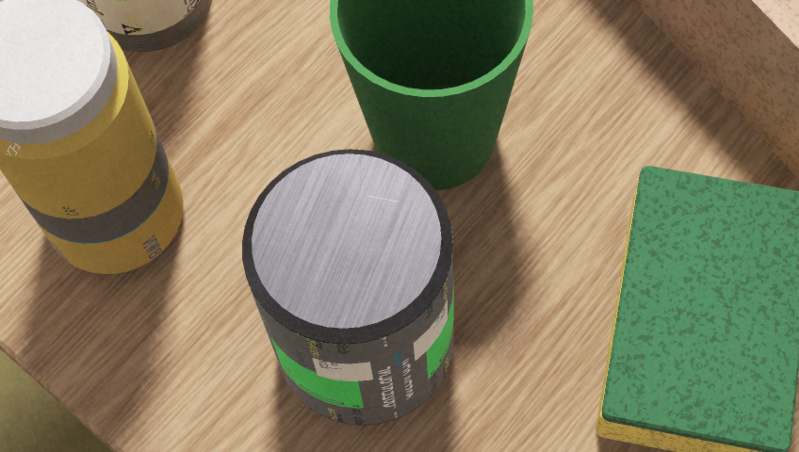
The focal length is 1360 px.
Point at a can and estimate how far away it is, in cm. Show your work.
Location: (353, 283)
Edge pixels: (251, 288), (453, 286)
Size in the image = sqrt((453 - 251)**2 + (288 - 286)**2) = 202 px
Real size ~ 7.1 cm
Distance from the camera = focal length * real size / size in the image = 1360 * 7.1 / 202 = 47.8 cm
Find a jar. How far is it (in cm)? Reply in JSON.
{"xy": [82, 138], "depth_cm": 48.5}
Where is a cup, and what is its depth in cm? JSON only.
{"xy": [433, 59], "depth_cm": 60.2}
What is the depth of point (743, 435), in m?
0.521
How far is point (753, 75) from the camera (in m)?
0.580
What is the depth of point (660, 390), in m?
0.529
